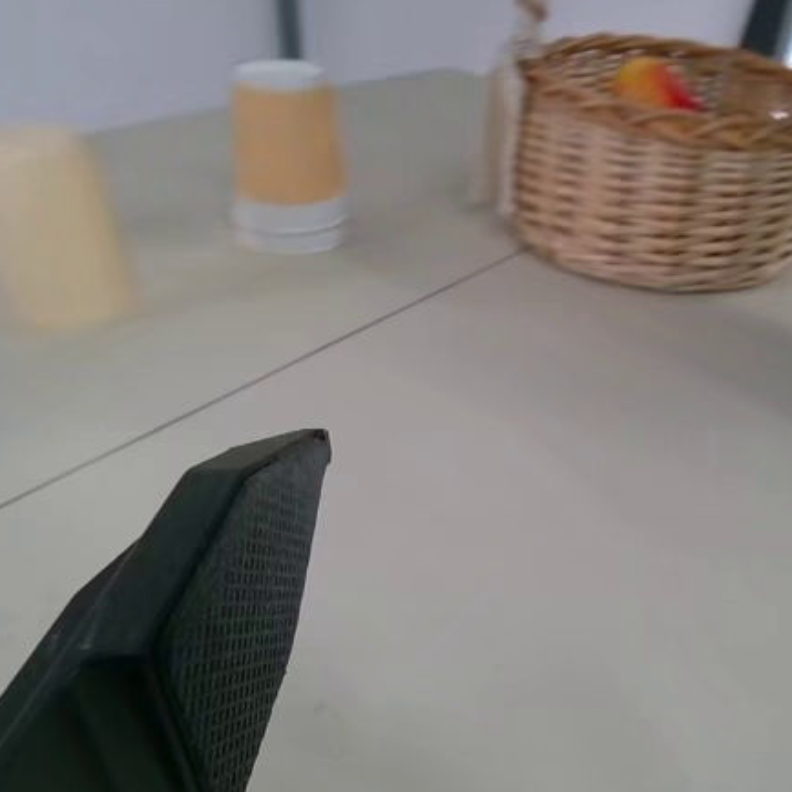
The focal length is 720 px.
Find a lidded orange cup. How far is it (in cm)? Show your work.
Position in the image: (287, 156)
Edge pixels: (234, 156), (342, 156)
Span in the image = 342 - 234 = 108 px
Actual span ≈ 6.3 cm
Depth = focal length · actual span / span in the image = 720 · 6.3 / 108 = 42.0 cm
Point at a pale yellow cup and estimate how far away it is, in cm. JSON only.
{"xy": [41, 225], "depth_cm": 33.8}
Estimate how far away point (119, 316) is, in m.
0.38
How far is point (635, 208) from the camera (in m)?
0.40
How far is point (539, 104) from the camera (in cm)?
41.2
